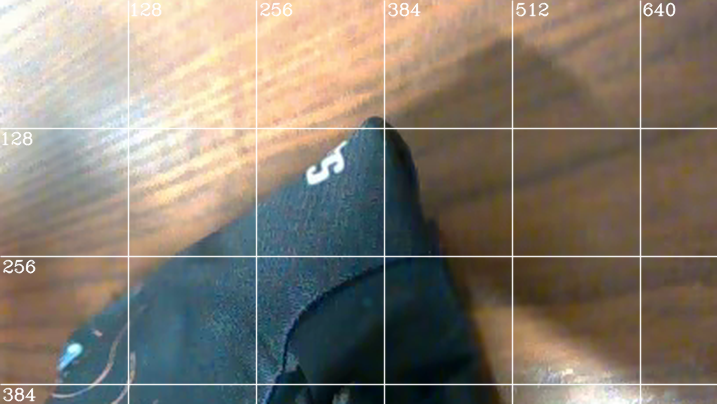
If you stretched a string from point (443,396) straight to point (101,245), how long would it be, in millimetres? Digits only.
164

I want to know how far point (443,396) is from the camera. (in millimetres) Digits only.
131

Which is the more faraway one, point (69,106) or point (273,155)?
point (69,106)

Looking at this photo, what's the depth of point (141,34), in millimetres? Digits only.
231

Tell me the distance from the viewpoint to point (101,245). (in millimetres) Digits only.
231

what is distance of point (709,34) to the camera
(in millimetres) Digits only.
125

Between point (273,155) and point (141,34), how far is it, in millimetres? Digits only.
94

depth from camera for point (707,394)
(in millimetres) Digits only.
119

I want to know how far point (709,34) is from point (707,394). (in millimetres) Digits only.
75

